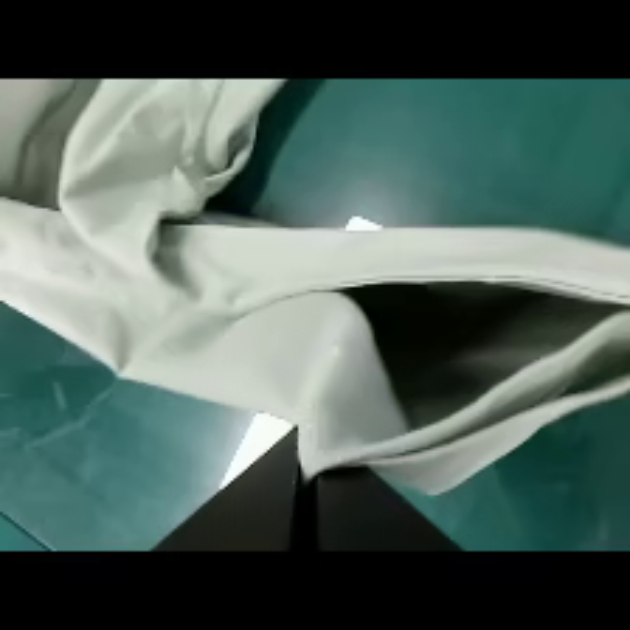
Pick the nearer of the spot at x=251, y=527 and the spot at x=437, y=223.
the spot at x=251, y=527
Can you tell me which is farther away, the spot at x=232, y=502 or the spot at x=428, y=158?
the spot at x=428, y=158
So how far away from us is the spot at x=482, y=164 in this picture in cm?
about 34.7 cm
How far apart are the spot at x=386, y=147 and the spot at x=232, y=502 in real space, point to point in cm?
about 29.2 cm
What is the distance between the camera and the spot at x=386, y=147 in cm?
about 36.6 cm
